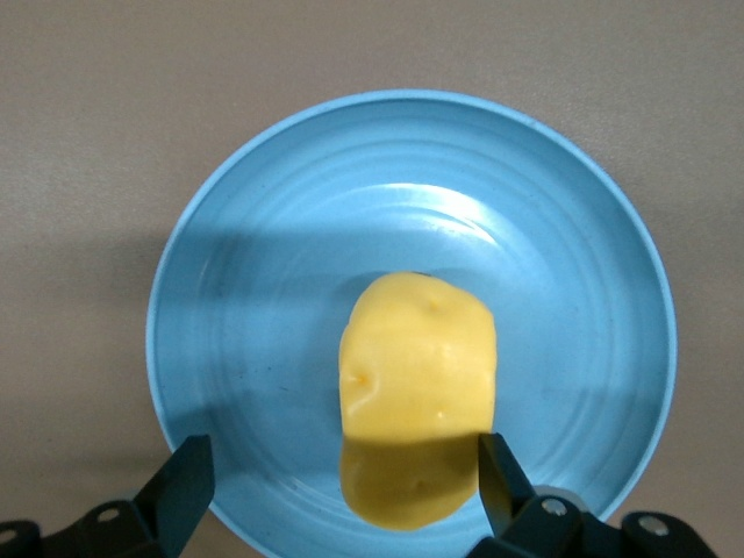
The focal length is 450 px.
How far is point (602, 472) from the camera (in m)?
0.172
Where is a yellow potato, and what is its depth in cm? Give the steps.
Location: (416, 355)
Edge pixels: (417, 273), (417, 527)
Span in pixels = 527 - 273 = 254 px
Physical span: about 8.7 cm
Distance = focal length * physical span / span in pixels = 450 * 8.7 / 254 = 15.4 cm
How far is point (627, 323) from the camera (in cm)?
16.6
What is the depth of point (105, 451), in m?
0.208
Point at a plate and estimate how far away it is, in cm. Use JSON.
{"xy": [450, 186], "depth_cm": 17.1}
